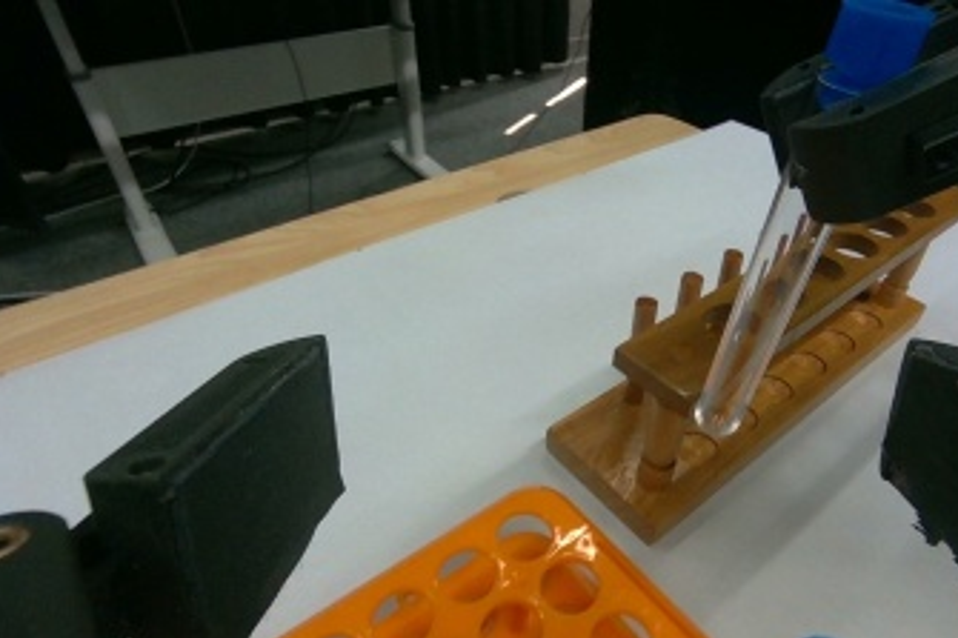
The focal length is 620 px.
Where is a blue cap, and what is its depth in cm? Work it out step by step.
Pixel: (887, 38)
Opposite edges: (831, 42), (910, 68)
Span in pixels = sqrt((910 - 831)^2 + (68 - 42)^2) = 83 px
Real span ≈ 1.5 cm
Distance = focal length * real span / span in pixels = 620 * 1.5 / 83 = 11.2 cm
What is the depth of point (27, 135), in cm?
172.2
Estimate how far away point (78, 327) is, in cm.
37.5
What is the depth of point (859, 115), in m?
0.11
